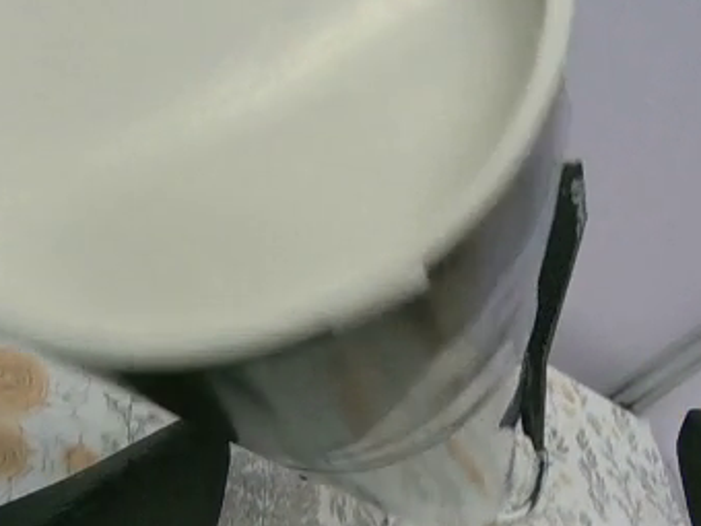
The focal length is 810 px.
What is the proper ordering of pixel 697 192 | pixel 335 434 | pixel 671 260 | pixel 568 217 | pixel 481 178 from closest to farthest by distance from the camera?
pixel 481 178 → pixel 335 434 → pixel 568 217 → pixel 697 192 → pixel 671 260

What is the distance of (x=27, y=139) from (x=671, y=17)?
0.639 meters

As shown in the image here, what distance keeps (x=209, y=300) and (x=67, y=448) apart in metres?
0.373

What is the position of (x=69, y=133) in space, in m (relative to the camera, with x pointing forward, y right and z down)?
(0.083, -0.027, -0.012)

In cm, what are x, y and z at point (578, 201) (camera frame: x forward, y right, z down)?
(22.5, 6.5, -1.8)

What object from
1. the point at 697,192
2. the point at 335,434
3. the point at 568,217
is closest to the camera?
the point at 335,434

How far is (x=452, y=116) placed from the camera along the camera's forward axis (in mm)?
76

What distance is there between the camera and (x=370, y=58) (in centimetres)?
8.1

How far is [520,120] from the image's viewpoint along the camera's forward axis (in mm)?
72

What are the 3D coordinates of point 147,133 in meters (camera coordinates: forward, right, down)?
(0.082, -0.019, -0.012)

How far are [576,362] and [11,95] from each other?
85.8 centimetres

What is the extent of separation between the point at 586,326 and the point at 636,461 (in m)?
0.152

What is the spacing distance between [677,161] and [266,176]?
70.9 cm

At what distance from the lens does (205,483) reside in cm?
13.9

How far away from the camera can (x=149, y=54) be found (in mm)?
85

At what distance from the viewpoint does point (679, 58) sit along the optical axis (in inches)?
25.49

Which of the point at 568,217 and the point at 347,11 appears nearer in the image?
the point at 347,11

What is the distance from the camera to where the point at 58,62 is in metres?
0.086

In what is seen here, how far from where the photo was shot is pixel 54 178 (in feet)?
0.264

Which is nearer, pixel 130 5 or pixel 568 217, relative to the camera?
pixel 130 5

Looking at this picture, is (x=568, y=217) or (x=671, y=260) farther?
(x=671, y=260)

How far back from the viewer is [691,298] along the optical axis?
0.824m
